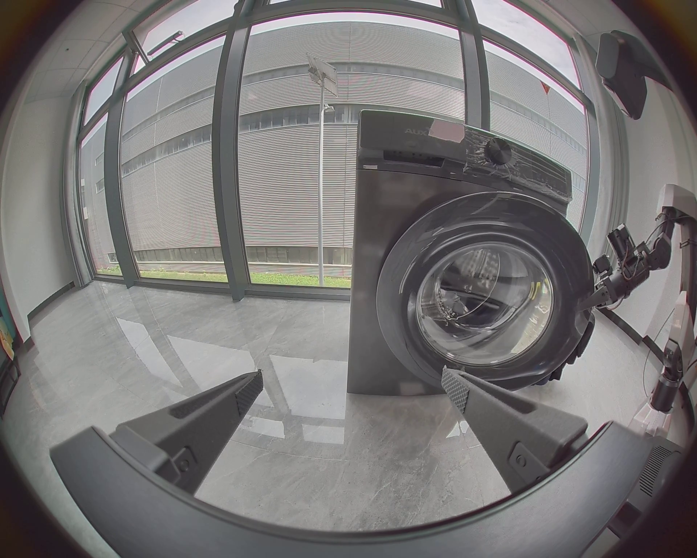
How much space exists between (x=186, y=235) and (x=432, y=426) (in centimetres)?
189.4

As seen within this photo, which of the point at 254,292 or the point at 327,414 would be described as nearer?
the point at 327,414

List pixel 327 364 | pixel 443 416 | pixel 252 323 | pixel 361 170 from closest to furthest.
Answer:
pixel 361 170 → pixel 443 416 → pixel 327 364 → pixel 252 323

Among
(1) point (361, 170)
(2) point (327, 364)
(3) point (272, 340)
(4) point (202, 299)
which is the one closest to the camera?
(1) point (361, 170)

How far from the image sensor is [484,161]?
29.3 cm

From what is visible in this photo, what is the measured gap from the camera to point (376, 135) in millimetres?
299

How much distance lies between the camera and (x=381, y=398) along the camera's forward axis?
0.631 m

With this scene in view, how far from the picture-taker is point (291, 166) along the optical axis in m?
0.995

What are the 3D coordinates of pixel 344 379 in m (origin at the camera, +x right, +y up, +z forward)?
(-0.015, -0.406, 0.709)

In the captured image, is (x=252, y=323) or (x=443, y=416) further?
(x=252, y=323)

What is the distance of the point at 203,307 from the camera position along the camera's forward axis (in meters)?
1.111

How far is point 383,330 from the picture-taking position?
1.593 ft

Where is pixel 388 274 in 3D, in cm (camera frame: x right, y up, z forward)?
(8.6, 1.0, 39.8)

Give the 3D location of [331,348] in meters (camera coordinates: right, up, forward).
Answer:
(-0.082, -0.334, 0.872)

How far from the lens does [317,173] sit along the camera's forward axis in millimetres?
1015

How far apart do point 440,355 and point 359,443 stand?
1.239 ft

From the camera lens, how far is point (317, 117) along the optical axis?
0.869 metres

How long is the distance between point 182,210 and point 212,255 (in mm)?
440

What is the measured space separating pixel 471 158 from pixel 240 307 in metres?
1.356

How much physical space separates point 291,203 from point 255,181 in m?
0.284

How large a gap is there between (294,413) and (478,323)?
2.198 feet

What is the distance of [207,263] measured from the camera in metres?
1.273

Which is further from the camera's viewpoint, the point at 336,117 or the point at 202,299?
the point at 202,299
